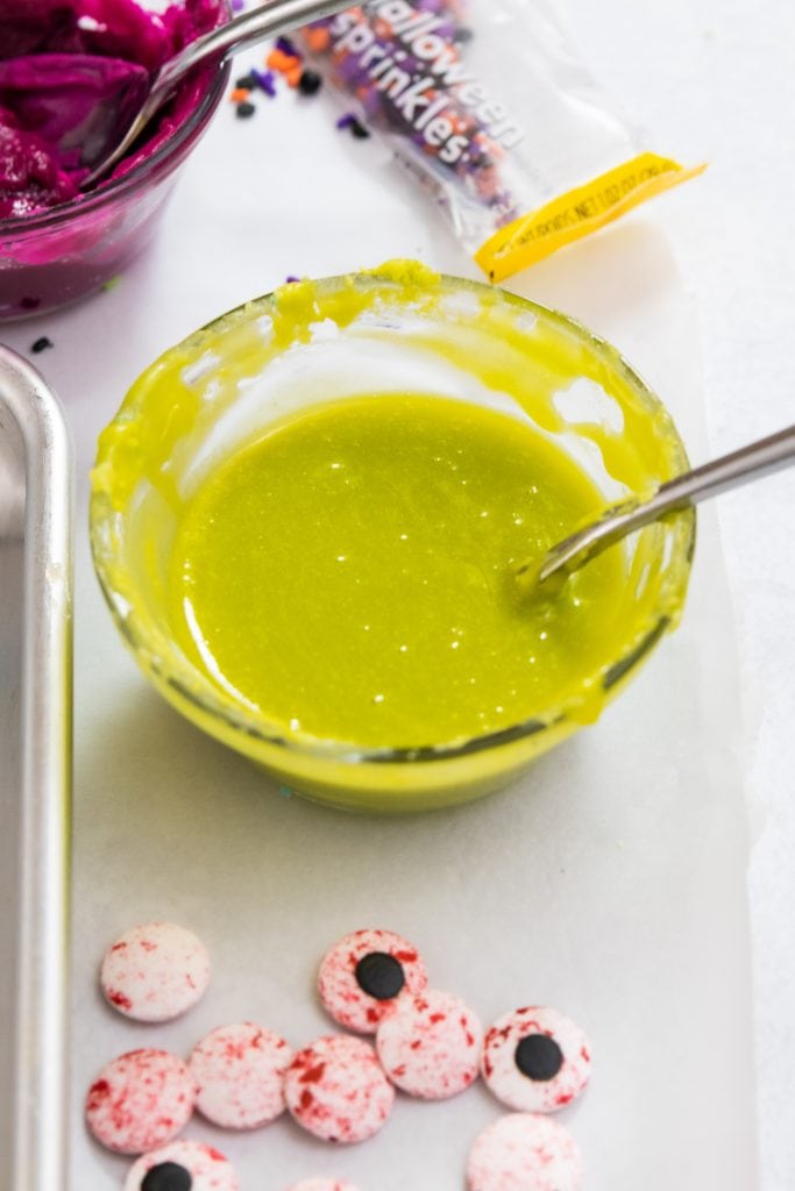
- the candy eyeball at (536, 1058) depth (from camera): 15.4 in.
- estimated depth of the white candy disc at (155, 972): 15.6 in.
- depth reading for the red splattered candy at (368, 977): 15.6 in.
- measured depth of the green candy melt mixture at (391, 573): 16.3 in.
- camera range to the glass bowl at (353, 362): 17.3 in.
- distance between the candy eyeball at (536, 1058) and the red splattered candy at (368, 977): 1.2 in.
